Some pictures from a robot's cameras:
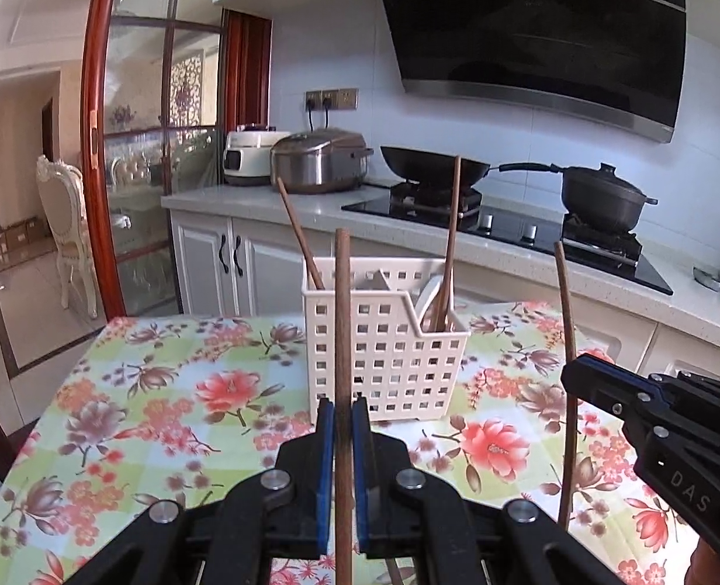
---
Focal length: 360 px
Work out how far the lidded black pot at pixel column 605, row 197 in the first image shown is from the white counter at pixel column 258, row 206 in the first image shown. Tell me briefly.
Somewhere around 34.6 inches.
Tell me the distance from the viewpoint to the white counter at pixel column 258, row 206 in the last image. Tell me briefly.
That's 37.0 inches.
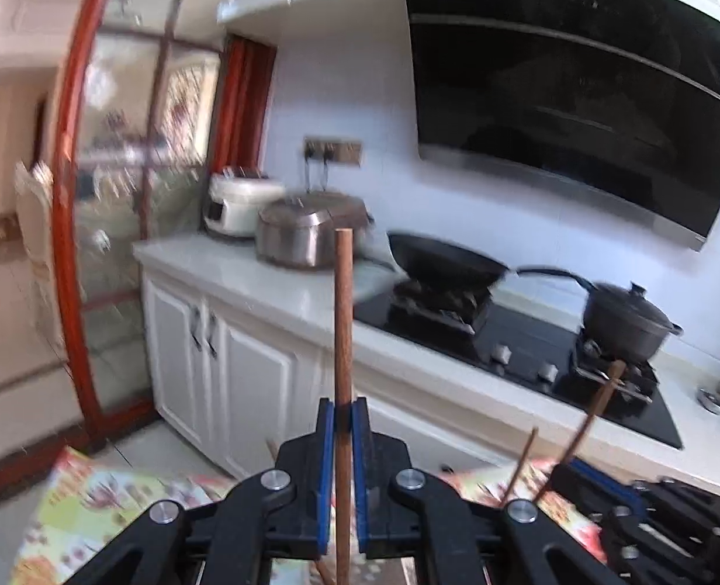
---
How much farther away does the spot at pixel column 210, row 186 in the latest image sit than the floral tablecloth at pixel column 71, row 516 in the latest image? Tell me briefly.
Something like 36.4 inches.
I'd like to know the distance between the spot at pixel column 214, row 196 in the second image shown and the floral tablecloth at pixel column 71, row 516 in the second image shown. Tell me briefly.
Estimated: 42.9 inches.
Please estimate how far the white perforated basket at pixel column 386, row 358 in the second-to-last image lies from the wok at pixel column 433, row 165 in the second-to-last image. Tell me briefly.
It's about 26.7 inches.
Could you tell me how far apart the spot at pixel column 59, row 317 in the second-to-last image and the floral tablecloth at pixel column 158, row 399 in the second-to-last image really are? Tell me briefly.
Close to 95.5 inches.
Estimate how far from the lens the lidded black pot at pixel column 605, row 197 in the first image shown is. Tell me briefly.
I'd say 26.2 inches.
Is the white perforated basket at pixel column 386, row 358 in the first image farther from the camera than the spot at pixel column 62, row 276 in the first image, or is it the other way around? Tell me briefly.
The spot at pixel column 62, row 276 in the first image is more distant.
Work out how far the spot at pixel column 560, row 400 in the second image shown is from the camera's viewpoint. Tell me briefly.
Estimated at 22.0 inches.
